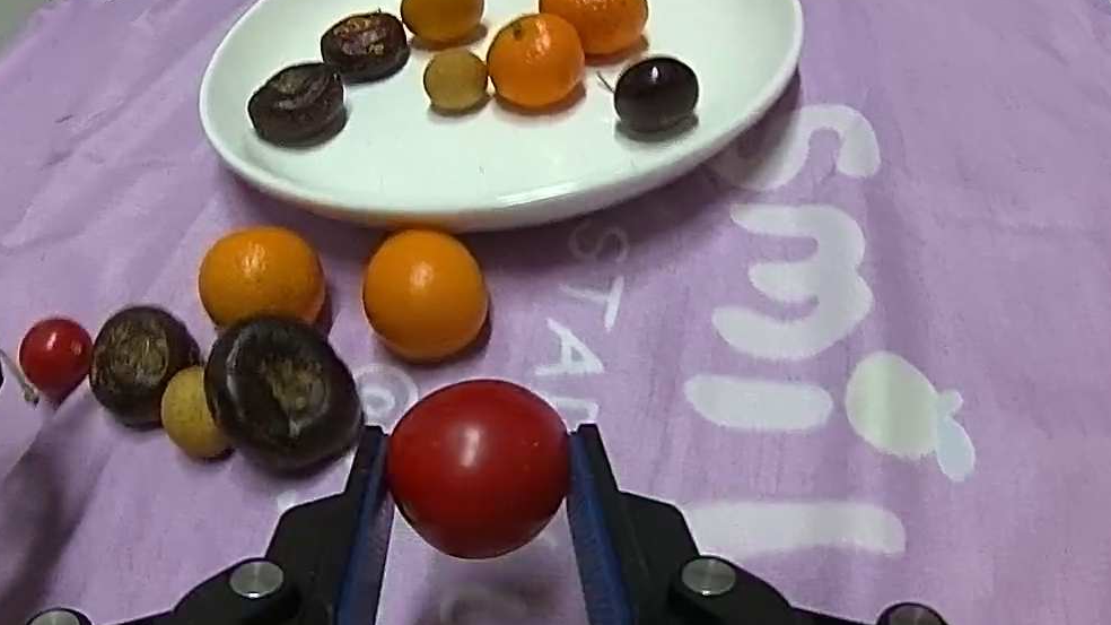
A person faces the camera. To push the red cherry tomato at pixel <477, 470> toward the longan, which way should they slide it, their left or right?
Answer: right
Which of the longan or the red cherry tomato at pixel <477, 470> would a ball rolled straight from the camera at constant speed hit first, if aimed at each in turn?
Answer: the red cherry tomato
If this picture were rotated 180 degrees, would the red cherry tomato at pixel <477, 470> end up to the left or right of the longan?
Answer: left
Pulled directly away from the camera, would the longan lead the way ahead of the red cherry tomato at pixel <477, 470>?
Answer: yes
